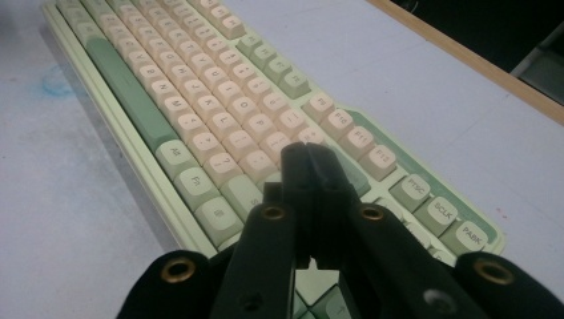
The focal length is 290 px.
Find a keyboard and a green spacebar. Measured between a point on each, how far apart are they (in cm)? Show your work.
Keyboard: at (204, 99), depth ≈ 19.5 cm
Green spacebar: at (153, 128), depth ≈ 17.5 cm
Difference across the image ≈ 3.4 cm
Depth difference = 19.5 - 17.5 = 2.0 cm
Straight-line distance = √(difference across the image² + depth difference²) = √(3.4² + 2.0²) = 3.9 cm
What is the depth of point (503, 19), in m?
1.373
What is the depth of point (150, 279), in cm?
5.7
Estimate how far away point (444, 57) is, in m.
0.363
